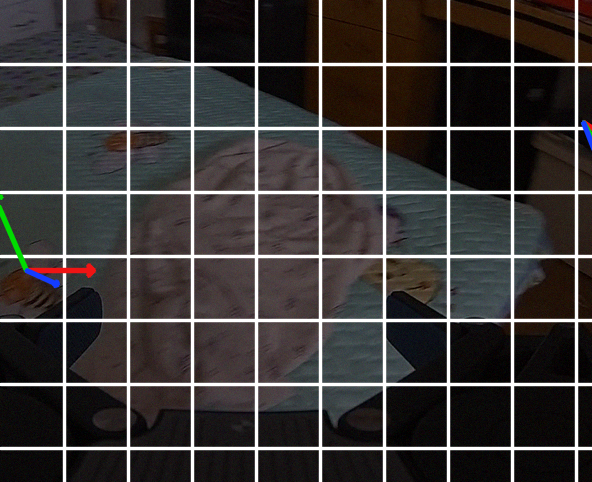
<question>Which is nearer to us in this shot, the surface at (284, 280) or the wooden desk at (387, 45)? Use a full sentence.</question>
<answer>Checking the surface at (284, 280) against the wooden desk at (387, 45), the one with less depth is the surface at (284, 280).</answer>
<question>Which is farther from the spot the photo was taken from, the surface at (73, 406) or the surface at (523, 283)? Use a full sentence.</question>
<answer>Of the two, the surface at (73, 406) and the surface at (523, 283), the farther is the surface at (523, 283).</answer>
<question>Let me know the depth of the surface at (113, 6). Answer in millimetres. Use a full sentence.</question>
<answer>From the viewpoint of this photo, the surface at (113, 6) is 3663 mm away.</answer>
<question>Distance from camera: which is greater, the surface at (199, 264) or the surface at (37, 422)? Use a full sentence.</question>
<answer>Of the surface at (199, 264) and the surface at (37, 422), the more distant from the viewpoint is the surface at (199, 264).</answer>
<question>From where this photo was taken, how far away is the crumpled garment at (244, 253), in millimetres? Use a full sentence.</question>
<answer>From the viewpoint of this photo, the crumpled garment at (244, 253) is 407 mm away.</answer>
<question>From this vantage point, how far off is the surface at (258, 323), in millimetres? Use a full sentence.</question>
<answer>Seen from the camera, the surface at (258, 323) lies at a depth of 340 mm.</answer>
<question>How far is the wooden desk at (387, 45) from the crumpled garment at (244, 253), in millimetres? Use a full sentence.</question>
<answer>The real-world distance between the wooden desk at (387, 45) and the crumpled garment at (244, 253) is approximately 983 mm.</answer>
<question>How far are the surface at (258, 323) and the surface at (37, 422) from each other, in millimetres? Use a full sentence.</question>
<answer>The distance from the surface at (258, 323) to the surface at (37, 422) is 291 mm.</answer>
